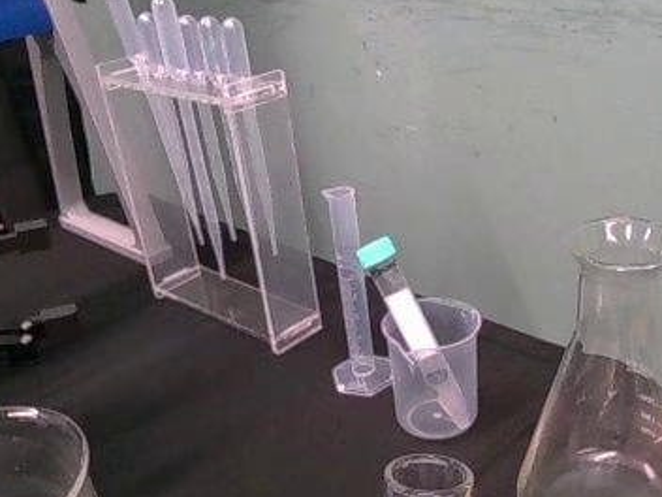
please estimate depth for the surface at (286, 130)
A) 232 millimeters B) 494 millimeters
B)
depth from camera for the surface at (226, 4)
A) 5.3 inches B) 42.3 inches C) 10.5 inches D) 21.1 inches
B)
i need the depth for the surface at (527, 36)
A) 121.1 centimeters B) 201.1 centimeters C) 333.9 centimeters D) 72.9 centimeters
D)
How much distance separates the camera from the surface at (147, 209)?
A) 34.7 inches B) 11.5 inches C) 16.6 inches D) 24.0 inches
D)
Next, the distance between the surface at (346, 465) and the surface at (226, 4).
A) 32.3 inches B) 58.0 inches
A)
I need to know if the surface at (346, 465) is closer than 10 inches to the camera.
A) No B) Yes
A)
